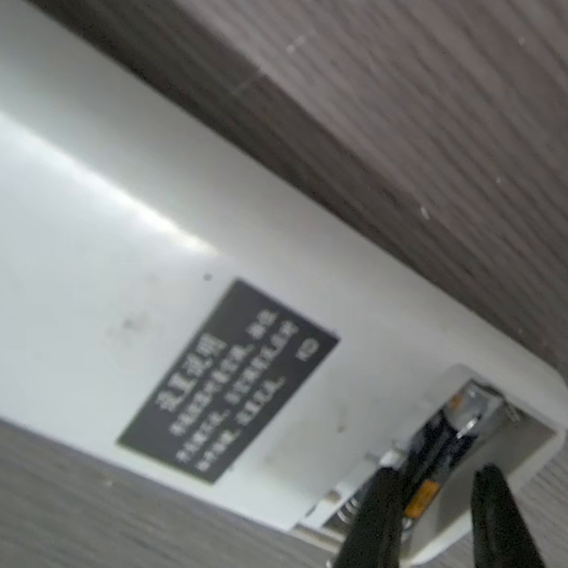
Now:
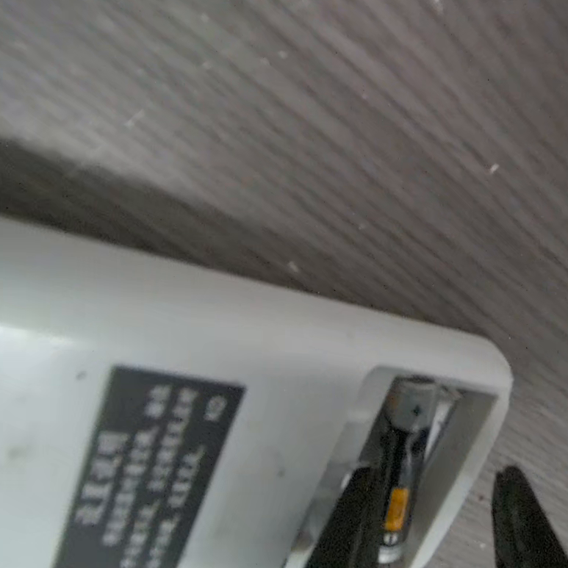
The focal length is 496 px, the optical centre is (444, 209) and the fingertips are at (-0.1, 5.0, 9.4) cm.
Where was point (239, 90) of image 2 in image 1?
[395, 23]
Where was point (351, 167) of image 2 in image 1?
[496, 116]
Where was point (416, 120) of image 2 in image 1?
out of view
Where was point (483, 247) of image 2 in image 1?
out of view
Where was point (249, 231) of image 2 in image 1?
[386, 171]
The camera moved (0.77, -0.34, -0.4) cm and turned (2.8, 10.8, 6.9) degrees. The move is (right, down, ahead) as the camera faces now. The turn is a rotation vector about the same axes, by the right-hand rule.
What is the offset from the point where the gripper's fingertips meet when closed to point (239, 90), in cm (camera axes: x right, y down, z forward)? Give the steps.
Same point in image 1: (395, 23)
Lens distortion: small
With the camera's turn undone = (395, 23) rotated by (-2.8, -10.8, -6.9) degrees = (278, 56)
Parallax in x = 278 - 239 = 39 px
Pixels from centre = 278 - 444 = -166 px
Depth = (focal length * move right - pixels from centre * move ahead) / parallax = (496 * 0.77 - (-166) * (-0.4)) / 39 = (381.92 - 66.4) / 39 = 315.52 / 39 = 8.1 cm
Right of the camera ≈ -3.3 cm
Down from the camera ≈ -1.8 cm
Offset = (right, down, depth) - fingertips = (-3.3, -1.8, 8.1) - (-0.1, 5.0, 9.4) = (-3.2, -6.8, -1.3) cm
Between the fingers? no
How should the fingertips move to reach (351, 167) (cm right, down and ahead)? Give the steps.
Same point in image 1: (496, 116)
Lens distortion: small
With the camera's turn undone = (496, 116) rotated by (-2.8, -10.8, -6.9) degrees = (392, 141)
Parallax in x = 392 - 351 = 41 px
Pixels from centre = 392 - 444 = -52 px
Depth = (focal length * move right - pixels from centre * move ahead) / parallax = (496 * 0.77 - (-52) * (-0.4)) / 41 = (381.92 - 20.8) / 41 = 361.12 / 41 = 8.8 cm
Right of the camera = (x - centre x) * depth / focal length = (351 - 444) * 8.8 / 496 = -1.7 cm
Down from the camera = (y - centre y) * depth / focal length = (167 - 209) * 8.8 / 496 = -0.7 cm
Offset = (right, down, depth) - fingertips = (-1.7, -0.7, 8.8) - (-0.1, 5.0, 9.4) = (-1.6, -5.7, -0.6) cm
Between the fingers? no
